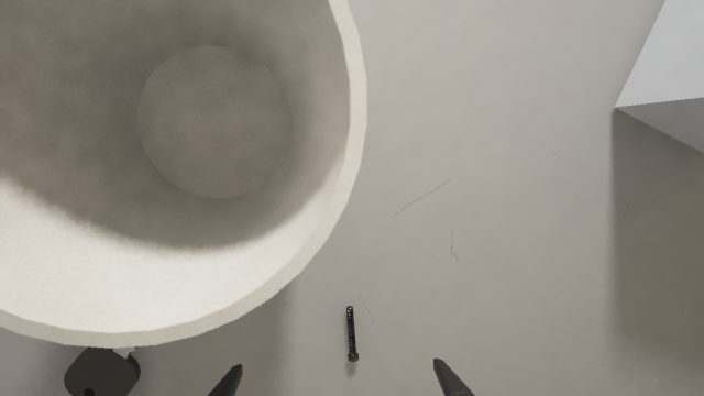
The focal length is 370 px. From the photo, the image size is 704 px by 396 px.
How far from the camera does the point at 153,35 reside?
117mm

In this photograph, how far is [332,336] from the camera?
159 mm

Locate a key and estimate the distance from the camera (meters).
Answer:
(102, 372), 0.146 meters

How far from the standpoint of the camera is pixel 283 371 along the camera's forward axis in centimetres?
15.9

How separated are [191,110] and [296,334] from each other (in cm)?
9.8

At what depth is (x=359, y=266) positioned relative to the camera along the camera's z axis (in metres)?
0.156

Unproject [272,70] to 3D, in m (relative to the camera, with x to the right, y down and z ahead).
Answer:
(-0.029, -0.046, 0.134)

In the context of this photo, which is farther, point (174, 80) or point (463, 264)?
point (463, 264)

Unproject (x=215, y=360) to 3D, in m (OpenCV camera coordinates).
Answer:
(-0.057, 0.067, 0.155)

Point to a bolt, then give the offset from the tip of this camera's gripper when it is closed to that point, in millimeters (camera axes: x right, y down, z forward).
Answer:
(351,332), offset (5, -5, 19)

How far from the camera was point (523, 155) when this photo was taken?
157 millimetres

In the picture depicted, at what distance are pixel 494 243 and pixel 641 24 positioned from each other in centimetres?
10.9

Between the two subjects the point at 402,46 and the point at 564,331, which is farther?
the point at 564,331

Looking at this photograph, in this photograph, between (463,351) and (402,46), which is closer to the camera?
(402,46)

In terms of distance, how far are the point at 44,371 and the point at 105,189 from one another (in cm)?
9.5

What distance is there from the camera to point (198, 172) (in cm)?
13.9

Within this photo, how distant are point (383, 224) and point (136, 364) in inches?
4.49

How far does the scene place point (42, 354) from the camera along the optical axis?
0.479ft

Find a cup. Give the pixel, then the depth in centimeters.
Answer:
(168,160), 13.7 centimeters

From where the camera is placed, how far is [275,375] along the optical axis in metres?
0.159
